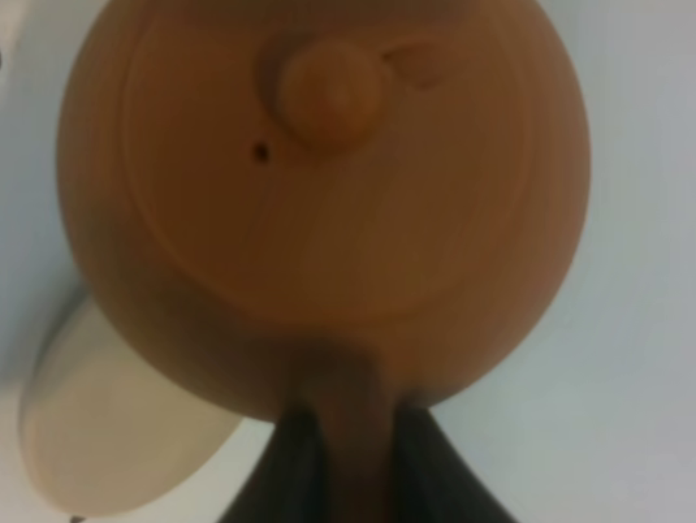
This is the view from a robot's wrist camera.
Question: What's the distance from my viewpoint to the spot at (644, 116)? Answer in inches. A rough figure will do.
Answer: Its depth is about 15 in.

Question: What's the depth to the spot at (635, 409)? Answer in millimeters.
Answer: Roughly 419 mm from the viewpoint.

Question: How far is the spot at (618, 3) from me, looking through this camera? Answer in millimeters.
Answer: I'd say 385 mm.

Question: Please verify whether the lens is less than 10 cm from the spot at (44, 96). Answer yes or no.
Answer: no

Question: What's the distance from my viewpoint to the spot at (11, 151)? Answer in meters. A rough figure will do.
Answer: Around 0.20 m.

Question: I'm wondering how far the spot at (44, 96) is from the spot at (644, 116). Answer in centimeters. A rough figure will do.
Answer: I'd say 29 cm.

